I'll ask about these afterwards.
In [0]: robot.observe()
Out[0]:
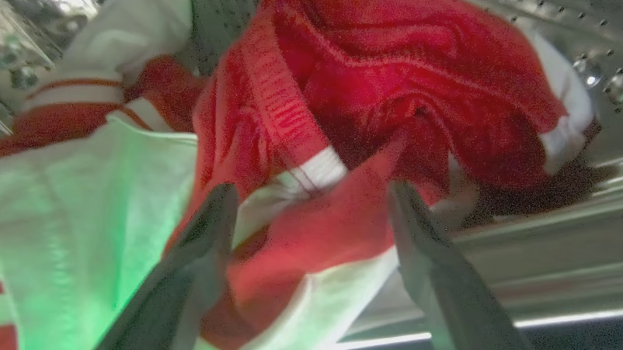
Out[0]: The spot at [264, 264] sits 0.109 metres from the camera.
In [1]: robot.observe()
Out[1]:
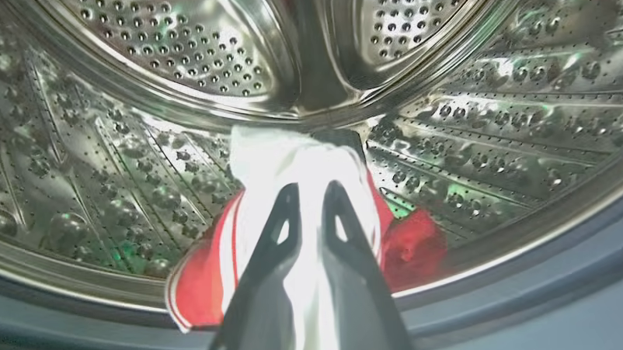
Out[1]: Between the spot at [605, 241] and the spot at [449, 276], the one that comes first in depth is the spot at [605, 241].
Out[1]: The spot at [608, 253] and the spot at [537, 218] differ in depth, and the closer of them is the spot at [608, 253].
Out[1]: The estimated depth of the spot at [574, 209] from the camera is 0.197 metres.
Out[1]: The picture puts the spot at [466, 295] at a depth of 0.214 metres.
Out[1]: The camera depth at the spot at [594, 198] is 0.191 metres.
